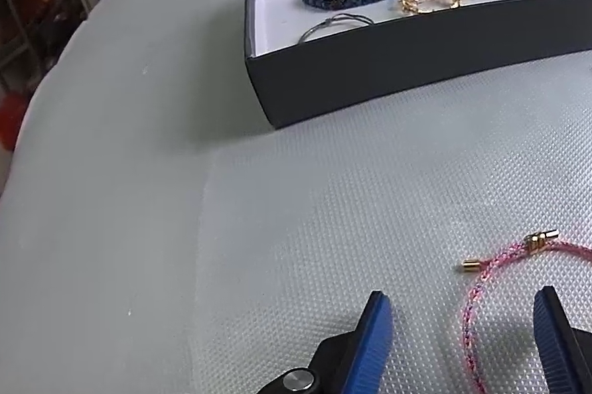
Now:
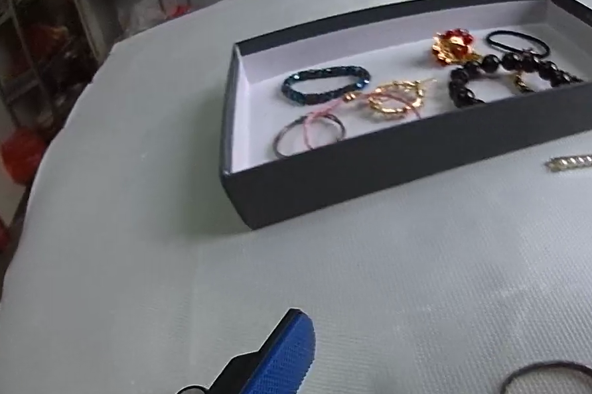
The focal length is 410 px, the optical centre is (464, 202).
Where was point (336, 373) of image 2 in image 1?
[386, 277]
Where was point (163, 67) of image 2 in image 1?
out of view
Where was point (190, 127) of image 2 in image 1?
[199, 40]
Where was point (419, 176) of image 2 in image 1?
[465, 72]
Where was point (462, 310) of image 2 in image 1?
[528, 203]
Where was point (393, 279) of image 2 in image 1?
[446, 171]
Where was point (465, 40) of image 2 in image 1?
out of view
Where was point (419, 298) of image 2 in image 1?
[478, 190]
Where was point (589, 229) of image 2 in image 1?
out of view
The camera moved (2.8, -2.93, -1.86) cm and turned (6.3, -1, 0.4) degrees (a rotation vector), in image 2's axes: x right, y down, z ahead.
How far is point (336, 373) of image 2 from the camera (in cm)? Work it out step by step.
Same point in image 1: (386, 277)
Lens distortion: too large to triangulate
Depth by eye ~ 15.1 cm
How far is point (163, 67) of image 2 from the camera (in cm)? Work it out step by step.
Same point in image 1: out of view, so can't triangulate
Depth by eye ~ 33.9 cm
